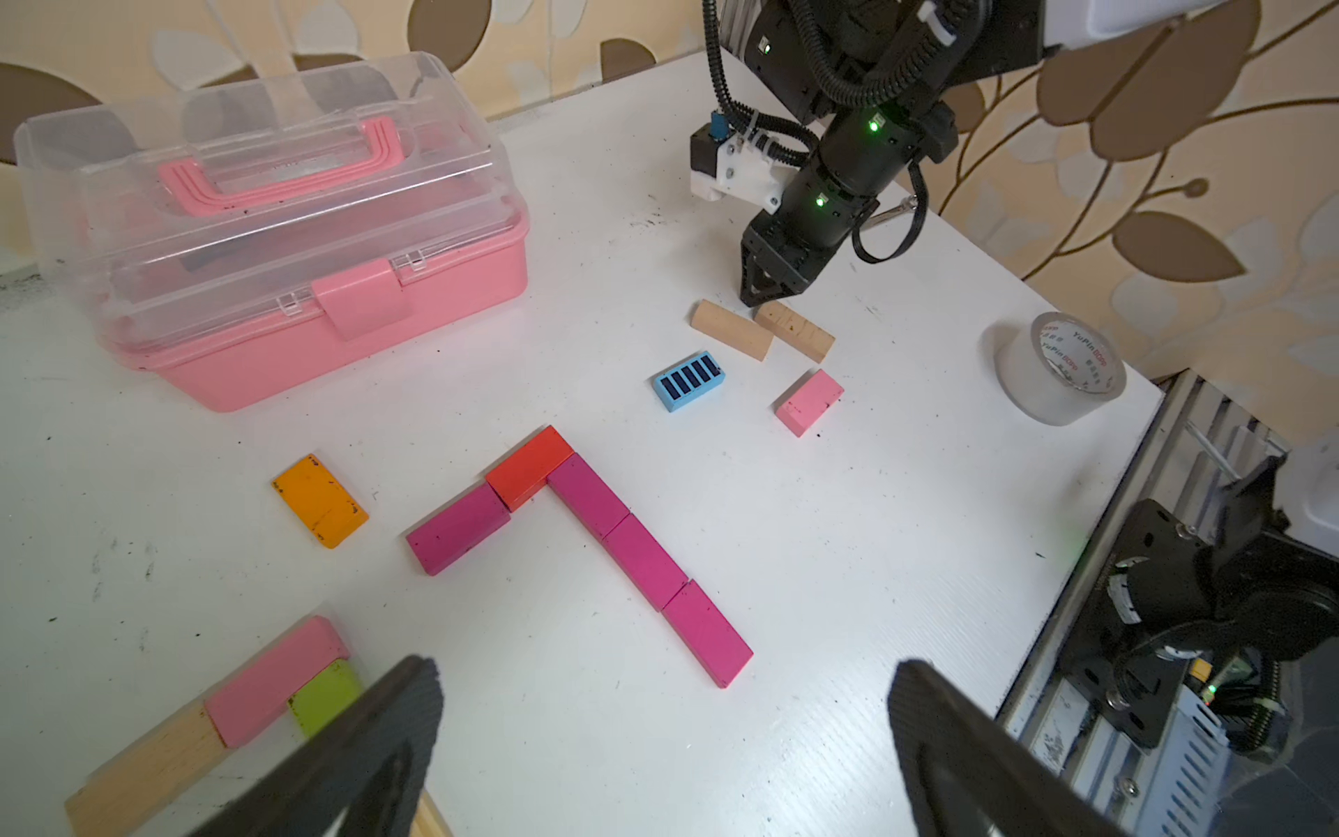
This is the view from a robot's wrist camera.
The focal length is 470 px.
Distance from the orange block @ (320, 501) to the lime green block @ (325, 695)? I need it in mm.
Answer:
approximately 110 millimeters
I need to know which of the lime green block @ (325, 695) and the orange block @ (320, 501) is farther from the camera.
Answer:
the orange block
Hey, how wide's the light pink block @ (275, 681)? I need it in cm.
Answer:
approximately 3.0 centimeters
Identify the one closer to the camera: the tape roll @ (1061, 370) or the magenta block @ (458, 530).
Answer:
the magenta block
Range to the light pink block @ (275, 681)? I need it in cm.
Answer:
approximately 25.8 centimeters
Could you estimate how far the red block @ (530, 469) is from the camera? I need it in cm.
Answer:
approximately 33.5 centimeters
